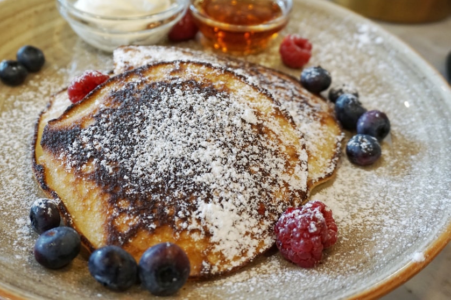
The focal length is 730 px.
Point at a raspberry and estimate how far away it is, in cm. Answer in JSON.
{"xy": [305, 233], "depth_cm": 26.1}
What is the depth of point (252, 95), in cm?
30.1
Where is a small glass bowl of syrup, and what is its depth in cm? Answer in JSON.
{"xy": [240, 13], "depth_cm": 39.2}
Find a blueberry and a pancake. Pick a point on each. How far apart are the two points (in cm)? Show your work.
Blueberry: pixel (163, 269), depth: about 24.7 cm
Pancake: pixel (174, 164), depth: about 27.5 cm
Difference in the image plane: about 3.4 cm
Depth difference = 27.5 - 24.7 = 2.8 cm
Straight-line distance = sqrt(difference in the image plane^2 + depth difference^2) = sqrt(3.4^2 + 2.8^2) = 4.4 cm
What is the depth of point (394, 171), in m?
0.31
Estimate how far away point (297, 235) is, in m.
0.26
